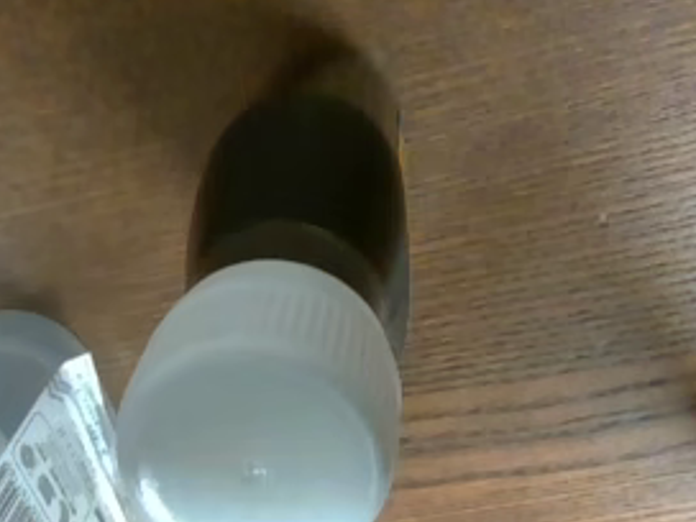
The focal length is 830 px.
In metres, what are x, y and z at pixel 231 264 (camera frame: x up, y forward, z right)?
(0.000, 0.102, -0.014)

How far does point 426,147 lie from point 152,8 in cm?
6.7

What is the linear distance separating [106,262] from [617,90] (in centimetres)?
12.4

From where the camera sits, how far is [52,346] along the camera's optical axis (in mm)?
197

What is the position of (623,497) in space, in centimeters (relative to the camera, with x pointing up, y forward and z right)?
(-6.2, 22.0, 7.1)

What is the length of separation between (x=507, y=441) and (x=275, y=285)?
13.9 cm

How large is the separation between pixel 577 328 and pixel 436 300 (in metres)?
0.034

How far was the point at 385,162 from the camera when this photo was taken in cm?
13.0

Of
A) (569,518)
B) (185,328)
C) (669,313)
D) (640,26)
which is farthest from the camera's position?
(569,518)

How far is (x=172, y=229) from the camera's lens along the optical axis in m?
0.196

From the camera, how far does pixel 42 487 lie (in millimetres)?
162

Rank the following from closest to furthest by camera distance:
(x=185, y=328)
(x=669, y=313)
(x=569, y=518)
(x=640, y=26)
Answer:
(x=185, y=328) → (x=640, y=26) → (x=669, y=313) → (x=569, y=518)

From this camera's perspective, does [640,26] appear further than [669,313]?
No

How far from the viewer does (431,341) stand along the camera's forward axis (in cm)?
20.5

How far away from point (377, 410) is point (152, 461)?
0.078 ft

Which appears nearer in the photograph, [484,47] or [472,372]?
[484,47]

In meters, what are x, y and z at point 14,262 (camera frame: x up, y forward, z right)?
(0.000, 0.201, -0.082)

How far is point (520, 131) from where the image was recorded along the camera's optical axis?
18.4cm

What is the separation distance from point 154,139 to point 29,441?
0.232ft

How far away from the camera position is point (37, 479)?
0.532ft

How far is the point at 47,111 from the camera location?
0.611 feet

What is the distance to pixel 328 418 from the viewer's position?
8.3cm

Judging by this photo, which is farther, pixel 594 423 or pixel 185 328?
pixel 594 423
